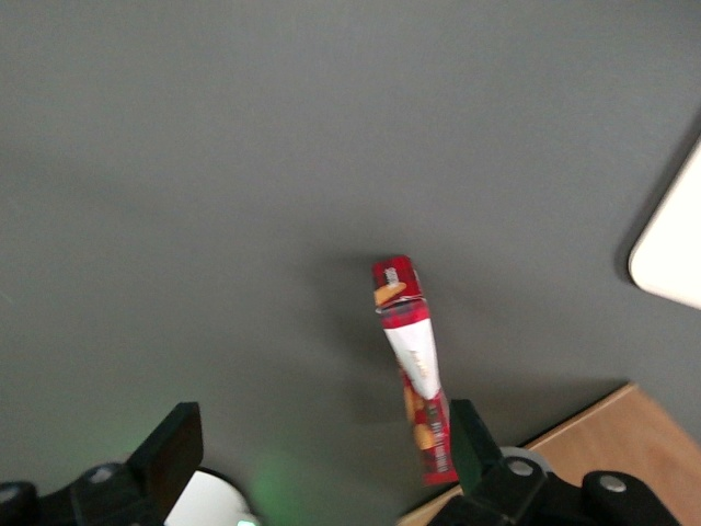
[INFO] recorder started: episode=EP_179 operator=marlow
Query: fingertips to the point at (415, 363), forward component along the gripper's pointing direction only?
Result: 0.192 m
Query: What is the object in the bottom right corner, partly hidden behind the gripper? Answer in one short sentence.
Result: It is a light brown, wooden-looking object with a straight edge.
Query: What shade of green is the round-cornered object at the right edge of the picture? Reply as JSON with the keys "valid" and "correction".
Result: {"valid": false, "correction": "The round-cornered object at the right edge is white, not green."}
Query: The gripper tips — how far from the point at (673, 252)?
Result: 0.430 m
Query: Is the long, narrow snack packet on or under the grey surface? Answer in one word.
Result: On
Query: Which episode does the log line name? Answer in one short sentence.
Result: The log line names episode EP_179.
